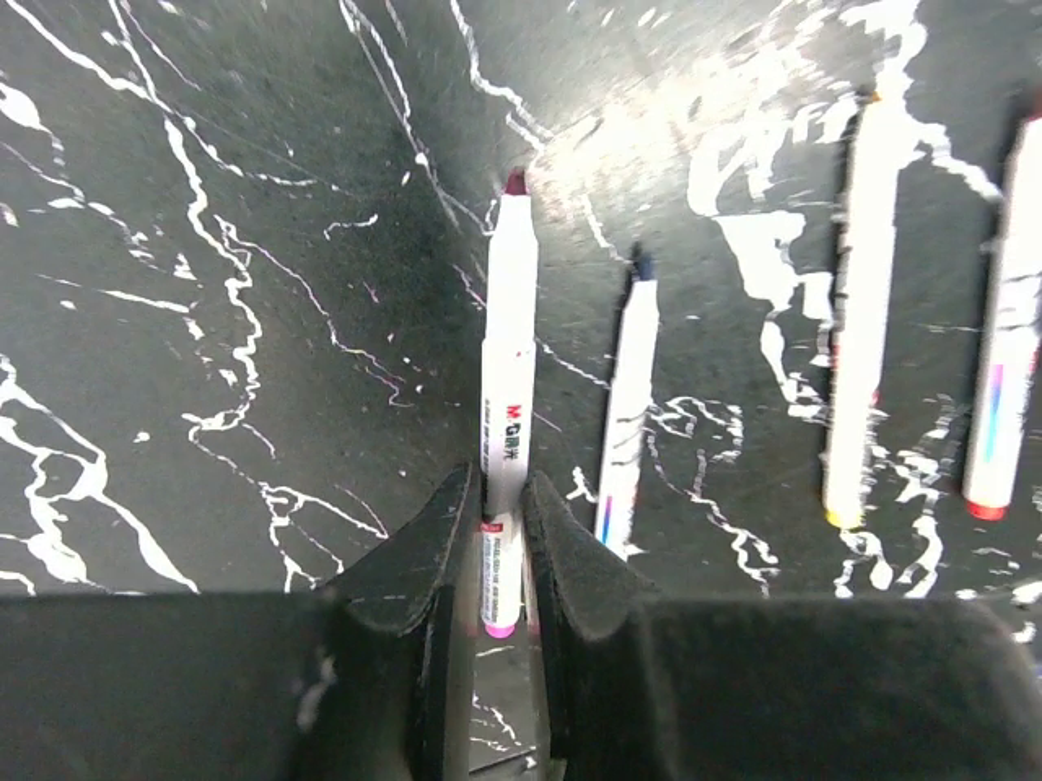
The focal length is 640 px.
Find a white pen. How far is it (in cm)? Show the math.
Pixel: (635, 358)
Endpoints: (609, 400), (649, 406)
Size in the image = √((649 − 609)² + (406 − 400)²) = 40 px
Physical size ≈ 1.1 cm
Depth = focal length × physical size / size in the image = 640 × 1.1 / 40 = 17.6 cm
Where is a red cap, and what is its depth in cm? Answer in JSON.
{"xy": [985, 513], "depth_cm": 20.5}
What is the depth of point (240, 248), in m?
0.145
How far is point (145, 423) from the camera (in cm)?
16.8
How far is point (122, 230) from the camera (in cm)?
14.0
